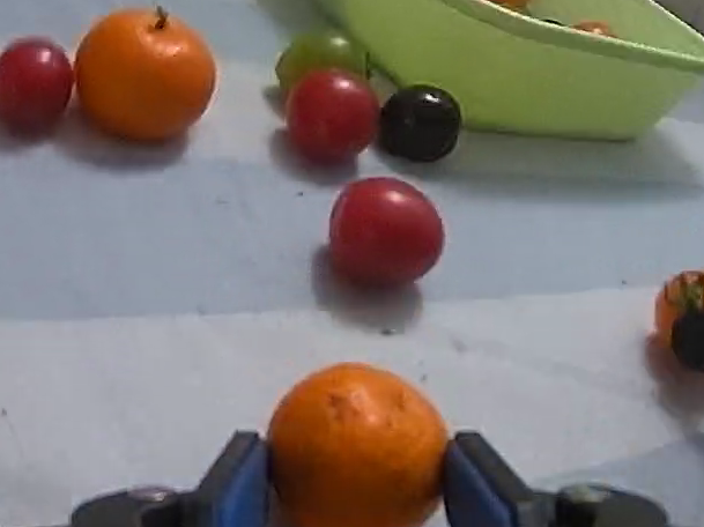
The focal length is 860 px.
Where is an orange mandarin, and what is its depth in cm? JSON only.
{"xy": [356, 455], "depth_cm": 13.9}
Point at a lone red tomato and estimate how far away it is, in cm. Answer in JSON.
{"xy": [385, 230], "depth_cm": 22.1}
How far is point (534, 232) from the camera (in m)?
0.290
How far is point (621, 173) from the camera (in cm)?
35.7
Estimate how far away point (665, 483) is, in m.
0.217
